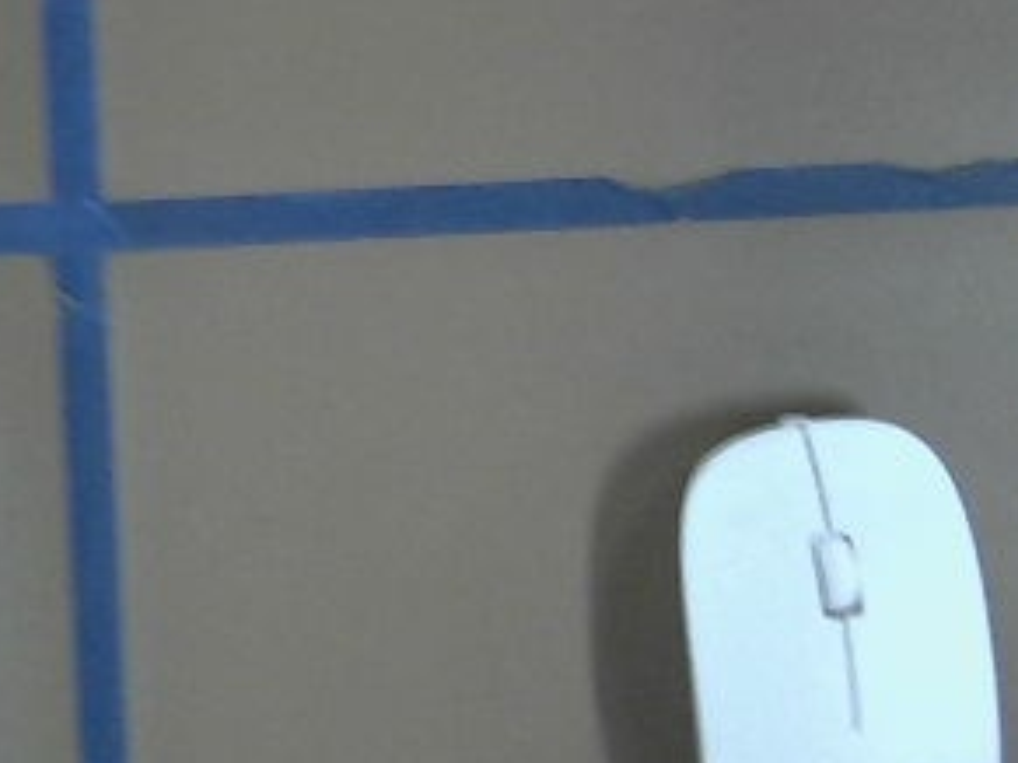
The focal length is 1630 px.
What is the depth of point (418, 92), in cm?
30.6
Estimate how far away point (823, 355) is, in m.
0.317
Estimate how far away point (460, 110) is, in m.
0.307
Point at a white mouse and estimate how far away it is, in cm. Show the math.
Position in the image: (834, 600)
Edges: (693, 696), (993, 665)
Size in pixels = sqrt((993 - 693)**2 + (696 - 665)**2) = 302 px
Physical size ~ 5.7 cm
Depth = focal length * physical size / size in pixels = 1630 * 5.7 / 302 = 30.8 cm
